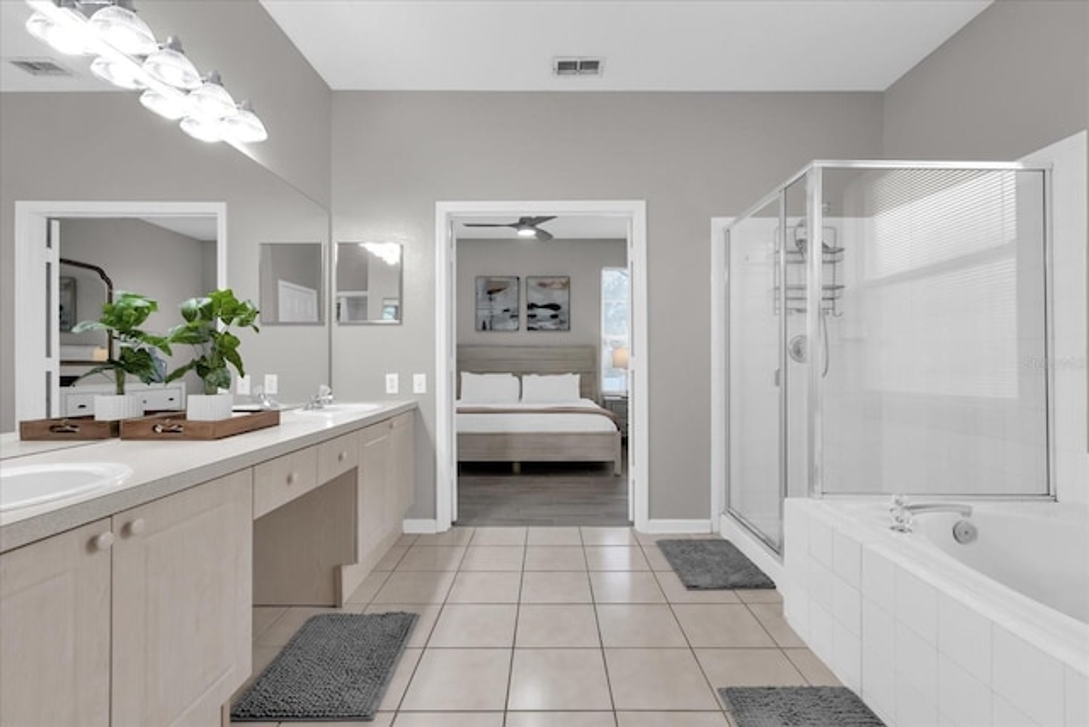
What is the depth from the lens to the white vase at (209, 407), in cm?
175.6
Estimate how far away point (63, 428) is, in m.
1.521
